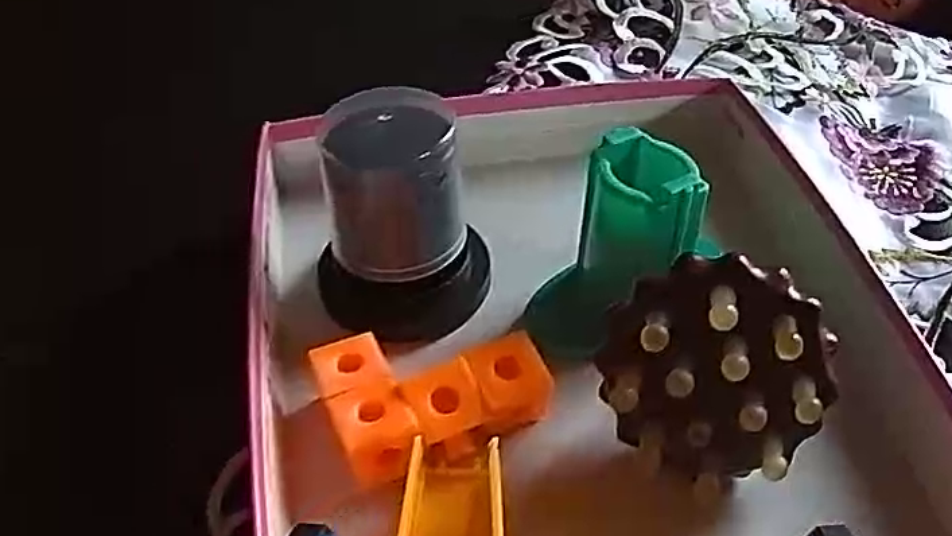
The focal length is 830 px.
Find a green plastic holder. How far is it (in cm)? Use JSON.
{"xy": [642, 209], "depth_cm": 22.7}
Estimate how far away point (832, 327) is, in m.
0.27
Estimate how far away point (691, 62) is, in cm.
38.8
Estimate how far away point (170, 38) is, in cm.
39.0
